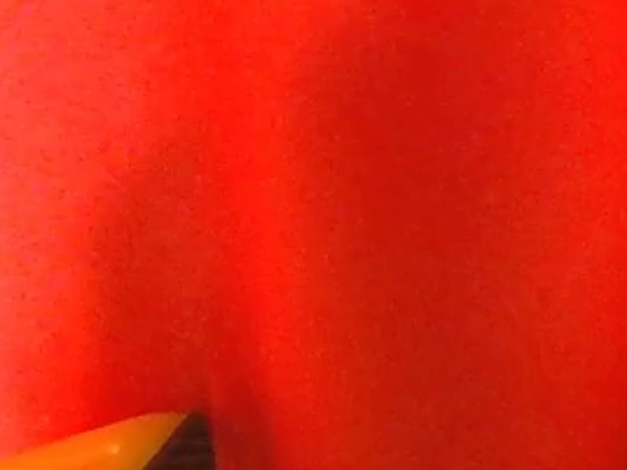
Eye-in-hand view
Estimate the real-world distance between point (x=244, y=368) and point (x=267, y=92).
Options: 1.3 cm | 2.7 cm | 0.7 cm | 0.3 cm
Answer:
2.7 cm
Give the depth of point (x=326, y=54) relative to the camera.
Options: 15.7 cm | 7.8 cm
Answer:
7.8 cm
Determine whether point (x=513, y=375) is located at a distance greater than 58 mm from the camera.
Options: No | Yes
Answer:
Yes
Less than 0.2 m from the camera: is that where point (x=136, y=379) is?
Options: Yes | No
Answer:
Yes
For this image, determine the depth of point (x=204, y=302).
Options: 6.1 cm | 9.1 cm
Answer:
9.1 cm
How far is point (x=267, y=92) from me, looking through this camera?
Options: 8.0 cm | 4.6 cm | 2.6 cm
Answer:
8.0 cm
